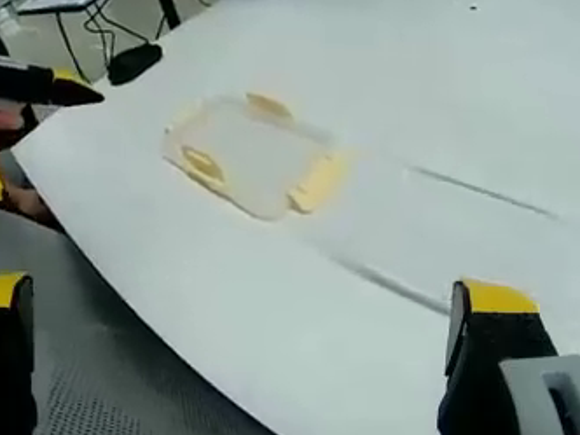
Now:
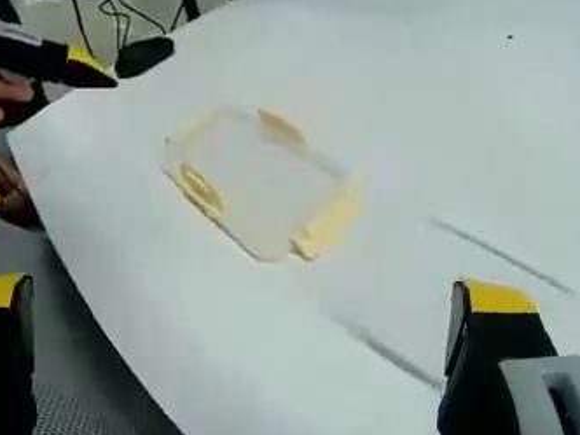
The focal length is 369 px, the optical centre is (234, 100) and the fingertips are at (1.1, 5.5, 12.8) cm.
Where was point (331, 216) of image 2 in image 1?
[323, 174]
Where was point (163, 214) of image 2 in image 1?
[169, 193]
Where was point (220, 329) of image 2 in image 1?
[232, 283]
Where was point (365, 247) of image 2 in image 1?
[356, 196]
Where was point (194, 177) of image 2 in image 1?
[196, 155]
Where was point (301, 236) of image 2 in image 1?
[297, 192]
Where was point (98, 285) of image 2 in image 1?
[115, 264]
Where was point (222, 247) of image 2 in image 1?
[225, 213]
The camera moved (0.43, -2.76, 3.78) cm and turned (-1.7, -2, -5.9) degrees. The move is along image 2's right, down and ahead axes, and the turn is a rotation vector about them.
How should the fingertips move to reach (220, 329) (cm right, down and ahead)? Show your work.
In image 1: (232, 283)
Lens distortion: too large to triangulate
Depth by eye ≈ 21.8 cm
Right of the camera ≈ -0.9 cm
Down from the camera ≈ 15.7 cm
From the fingertips = (right, down, depth) − fingertips = (-0.9, 15.7, 21.8) − (1.1, 5.5, 12.8) = (-2.0, 10.2, 9.0) cm
Between the fingers? no
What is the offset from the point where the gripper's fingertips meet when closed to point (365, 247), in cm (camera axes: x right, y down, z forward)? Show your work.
In image 1: (356, 196)
Lens distortion: too large to triangulate
Depth by eye ≈ 24.7 cm
Right of the camera ≈ 9.8 cm
Down from the camera ≈ 10.9 cm
From the fingertips = (right, down, depth) − fingertips = (9.8, 10.9, 24.7) − (1.1, 5.5, 12.8) = (8.7, 5.4, 11.9) cm
Between the fingers? no
